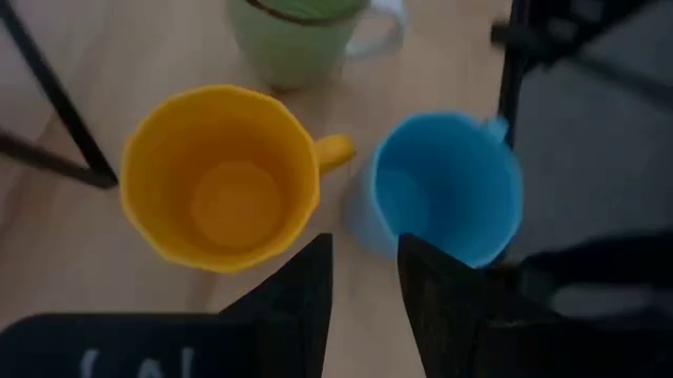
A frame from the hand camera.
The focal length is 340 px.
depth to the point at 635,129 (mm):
1494
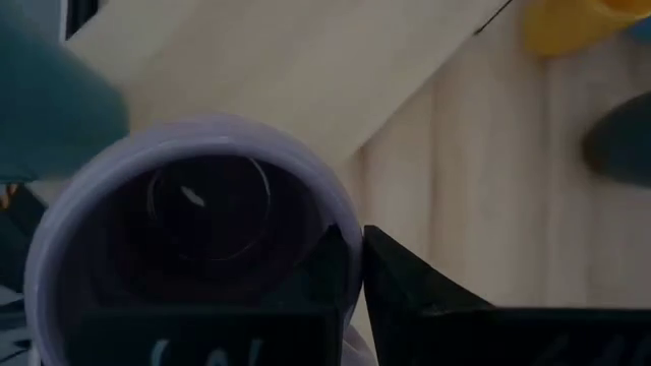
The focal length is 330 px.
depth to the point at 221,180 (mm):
168
